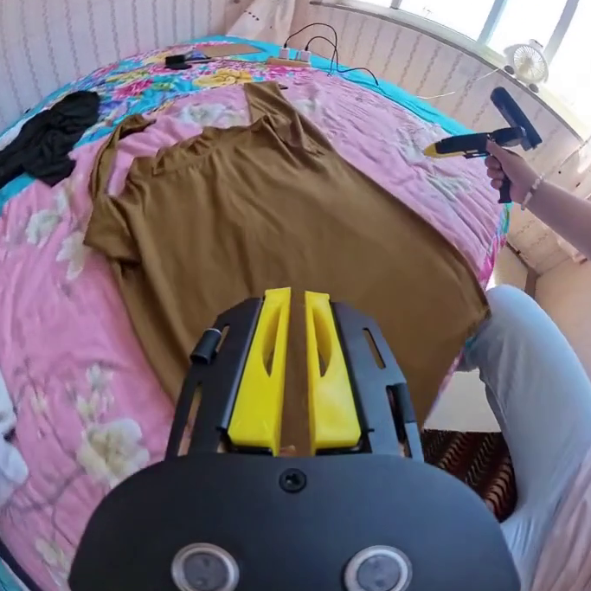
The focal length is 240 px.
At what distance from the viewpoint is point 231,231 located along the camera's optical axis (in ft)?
1.072

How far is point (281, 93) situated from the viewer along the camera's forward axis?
20.91 inches

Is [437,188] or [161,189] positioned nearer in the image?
[161,189]

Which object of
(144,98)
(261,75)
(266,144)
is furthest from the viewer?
(261,75)

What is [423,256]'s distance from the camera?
35.0 centimetres

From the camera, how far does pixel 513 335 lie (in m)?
0.336

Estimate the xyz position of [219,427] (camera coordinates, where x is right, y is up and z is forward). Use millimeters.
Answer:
(-22, -38, 62)

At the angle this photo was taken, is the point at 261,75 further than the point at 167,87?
Yes

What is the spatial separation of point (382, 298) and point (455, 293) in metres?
0.144

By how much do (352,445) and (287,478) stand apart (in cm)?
2.1

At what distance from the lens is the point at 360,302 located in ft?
0.983

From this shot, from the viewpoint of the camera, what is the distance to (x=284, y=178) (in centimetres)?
37.7

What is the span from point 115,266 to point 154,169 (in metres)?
0.197

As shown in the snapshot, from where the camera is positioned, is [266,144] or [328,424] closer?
[328,424]

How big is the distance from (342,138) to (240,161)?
25.7cm

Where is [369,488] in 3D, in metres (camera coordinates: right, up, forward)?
(0.016, -0.044, 0.044)

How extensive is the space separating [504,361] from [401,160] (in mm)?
475

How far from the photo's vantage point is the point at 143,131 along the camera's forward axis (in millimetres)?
408

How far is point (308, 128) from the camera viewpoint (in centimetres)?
45.4

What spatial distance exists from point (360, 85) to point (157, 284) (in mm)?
1015

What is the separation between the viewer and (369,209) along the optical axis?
0.372m

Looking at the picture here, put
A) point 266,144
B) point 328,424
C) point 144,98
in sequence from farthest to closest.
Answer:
1. point 144,98
2. point 266,144
3. point 328,424

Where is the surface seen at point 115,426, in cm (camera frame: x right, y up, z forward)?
(-19.6, -14.3, 20.1)
